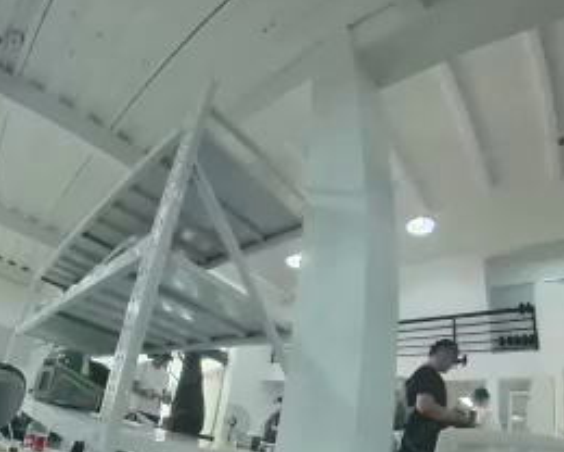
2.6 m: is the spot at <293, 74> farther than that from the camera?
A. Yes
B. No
B. No

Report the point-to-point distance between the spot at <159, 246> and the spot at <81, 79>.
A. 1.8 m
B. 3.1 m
A. 1.8 m

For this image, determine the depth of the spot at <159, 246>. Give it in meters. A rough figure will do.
0.6 m

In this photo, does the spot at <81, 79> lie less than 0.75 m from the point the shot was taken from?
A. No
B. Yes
A. No

